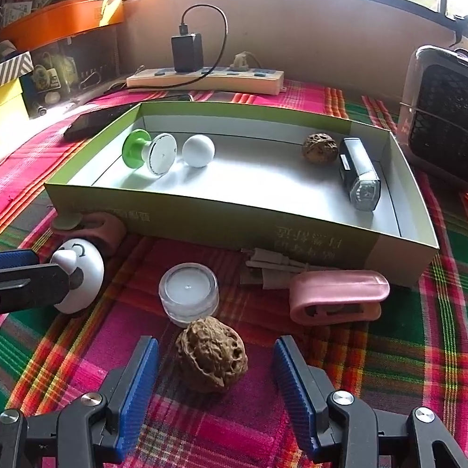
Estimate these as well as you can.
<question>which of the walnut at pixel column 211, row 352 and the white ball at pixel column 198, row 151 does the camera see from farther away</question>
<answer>the white ball</answer>
